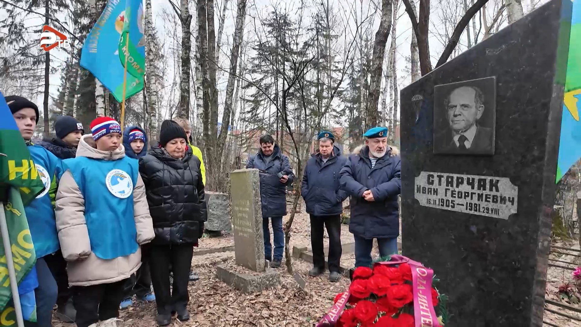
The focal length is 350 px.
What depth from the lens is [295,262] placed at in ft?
17.7

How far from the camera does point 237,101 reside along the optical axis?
1845 centimetres

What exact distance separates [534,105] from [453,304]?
1.47 metres

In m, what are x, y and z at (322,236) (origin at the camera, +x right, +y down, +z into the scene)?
(0.42, 0.97, 4.71)

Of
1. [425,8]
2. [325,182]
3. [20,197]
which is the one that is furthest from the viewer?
[425,8]

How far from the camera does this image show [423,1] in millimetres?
5895

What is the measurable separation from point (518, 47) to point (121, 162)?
2.95m

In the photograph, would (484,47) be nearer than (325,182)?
Yes

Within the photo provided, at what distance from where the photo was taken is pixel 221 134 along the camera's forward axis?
8.77 metres

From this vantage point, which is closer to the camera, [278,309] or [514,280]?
[514,280]

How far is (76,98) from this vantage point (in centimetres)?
1630

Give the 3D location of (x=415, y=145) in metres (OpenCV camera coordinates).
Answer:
(1.00, -0.14, 2.82)

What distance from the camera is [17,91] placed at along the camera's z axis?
21.8 meters

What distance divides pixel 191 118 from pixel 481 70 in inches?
739

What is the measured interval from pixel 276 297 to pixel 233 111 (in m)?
12.9

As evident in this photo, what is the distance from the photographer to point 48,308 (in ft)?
7.57

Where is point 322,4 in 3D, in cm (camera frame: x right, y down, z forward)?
(54, -273, 605)

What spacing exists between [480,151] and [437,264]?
910mm

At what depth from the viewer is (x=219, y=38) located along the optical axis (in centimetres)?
1250

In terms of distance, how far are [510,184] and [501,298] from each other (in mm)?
748

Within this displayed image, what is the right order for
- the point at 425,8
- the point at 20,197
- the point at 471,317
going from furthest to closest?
the point at 425,8 > the point at 471,317 > the point at 20,197

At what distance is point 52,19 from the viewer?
8.36m

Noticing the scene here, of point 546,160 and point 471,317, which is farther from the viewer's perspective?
point 471,317
